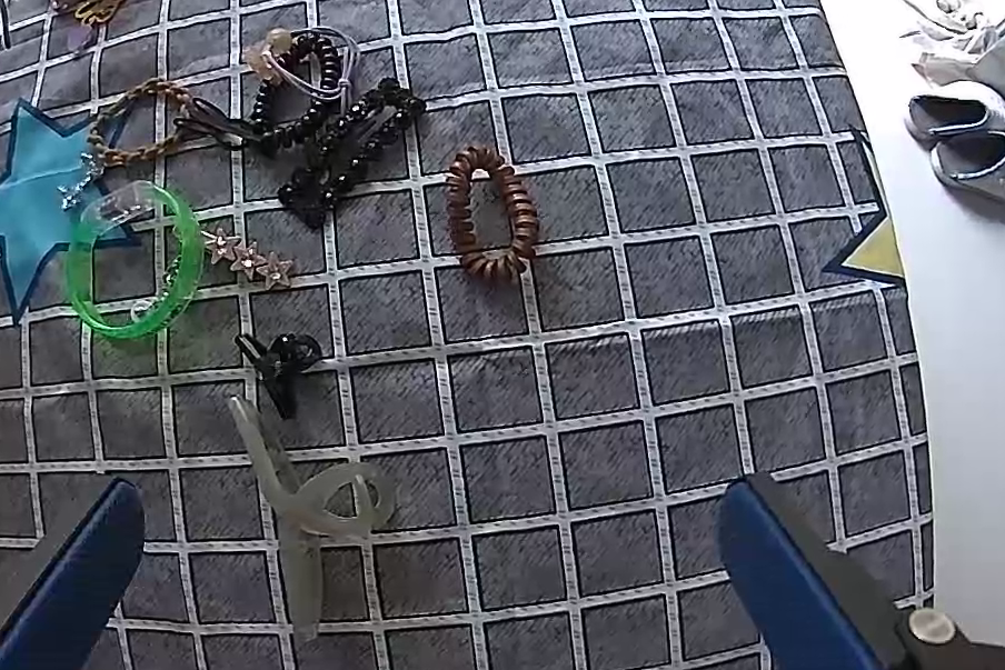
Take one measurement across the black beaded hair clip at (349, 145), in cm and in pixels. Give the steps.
Real span ≈ 8.0 cm
Opposite edges: (292, 210), (403, 85)
Span in the image = √((403 - 292)² + (210 - 85)²) = 167 px
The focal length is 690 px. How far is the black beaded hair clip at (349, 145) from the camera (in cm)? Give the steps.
Depth = focal length · real span / span in the image = 690 · 8.0 / 167 = 33.1 cm
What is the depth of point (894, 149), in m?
0.873
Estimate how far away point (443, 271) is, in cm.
30.6
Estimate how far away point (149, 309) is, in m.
0.310
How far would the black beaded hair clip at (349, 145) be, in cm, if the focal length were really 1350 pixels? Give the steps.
Depth = focal length · real span / span in the image = 1350 · 8.0 / 167 = 64.7 cm
